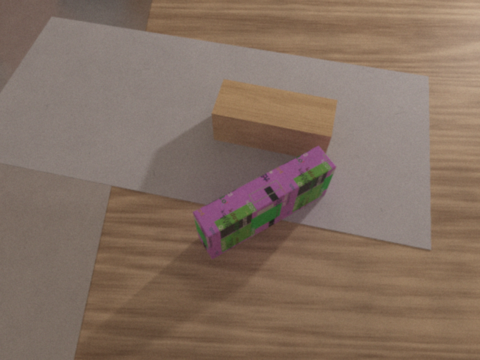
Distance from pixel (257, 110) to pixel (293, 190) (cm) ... 11.1
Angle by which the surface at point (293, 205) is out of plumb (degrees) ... 0
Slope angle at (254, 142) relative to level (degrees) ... 90
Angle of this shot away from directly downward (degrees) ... 29
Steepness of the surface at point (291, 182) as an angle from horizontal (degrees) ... 0
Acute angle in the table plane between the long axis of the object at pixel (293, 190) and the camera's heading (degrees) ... 59
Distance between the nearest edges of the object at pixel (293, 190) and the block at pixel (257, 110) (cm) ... 2.3
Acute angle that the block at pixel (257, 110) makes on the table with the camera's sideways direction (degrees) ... 14
